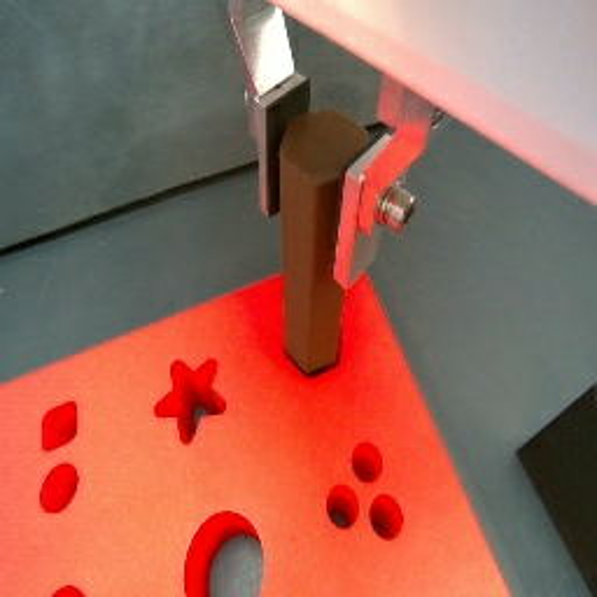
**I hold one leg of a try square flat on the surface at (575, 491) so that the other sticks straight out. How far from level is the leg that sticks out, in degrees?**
0

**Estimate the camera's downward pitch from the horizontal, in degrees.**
55

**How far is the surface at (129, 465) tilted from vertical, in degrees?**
89

